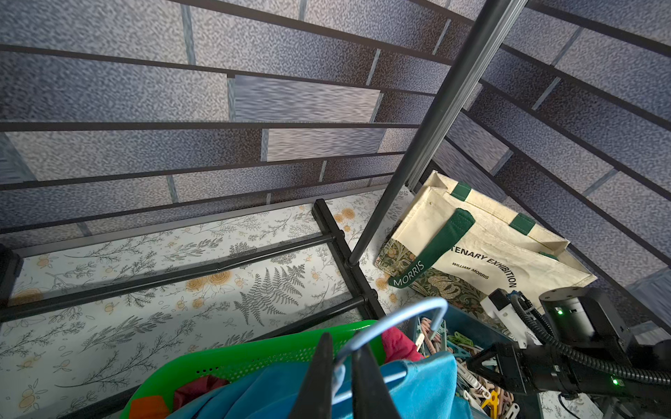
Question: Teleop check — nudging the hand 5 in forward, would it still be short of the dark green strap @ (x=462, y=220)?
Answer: Yes.

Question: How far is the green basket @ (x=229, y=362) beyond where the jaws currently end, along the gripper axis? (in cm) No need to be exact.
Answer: Around 13 cm.

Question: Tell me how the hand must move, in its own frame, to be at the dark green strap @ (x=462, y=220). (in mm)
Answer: Right 231 mm, down 131 mm, forward 322 mm.

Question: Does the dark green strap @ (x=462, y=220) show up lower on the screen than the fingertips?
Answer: No.

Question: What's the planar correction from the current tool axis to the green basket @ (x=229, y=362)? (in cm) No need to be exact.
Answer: Left 14 cm, down 22 cm.

